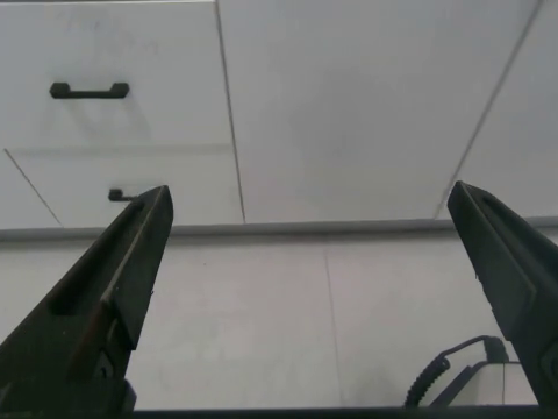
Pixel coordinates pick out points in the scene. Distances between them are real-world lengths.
How much is the distance from the spot at (x=390, y=19) to the spot at (x=55, y=220)? about 692 millimetres
depth of the spot at (x=9, y=16) about 456 millimetres
The spot at (x=55, y=220) is how far from the camera? about 745 millimetres
How far away from the viewer does the spot at (x=529, y=161) sit? about 690 millimetres
i need the depth for the spot at (x=159, y=322) about 754 millimetres
Find which of the spot at (x=390, y=19) and the spot at (x=166, y=329) lies farther from the camera. the spot at (x=166, y=329)
Please report the distance between the lens and the spot at (x=226, y=324). about 755 millimetres
